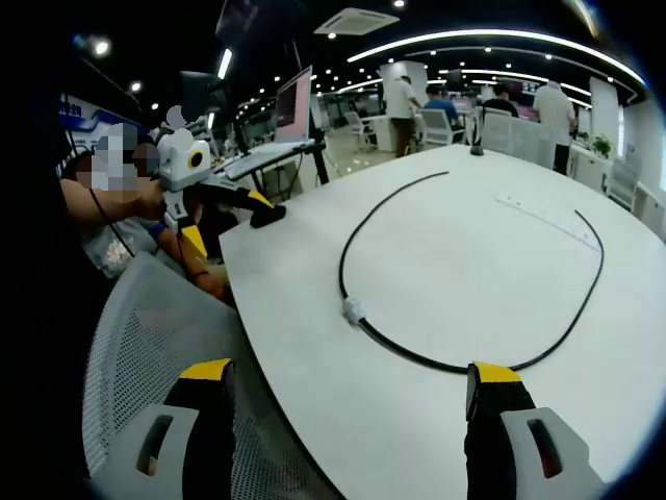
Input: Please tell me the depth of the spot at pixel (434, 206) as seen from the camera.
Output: 431 mm
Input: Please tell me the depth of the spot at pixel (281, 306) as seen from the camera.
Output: 291 mm
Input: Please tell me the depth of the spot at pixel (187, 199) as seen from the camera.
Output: 233 mm
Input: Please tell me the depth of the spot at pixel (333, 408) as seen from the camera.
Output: 175 mm
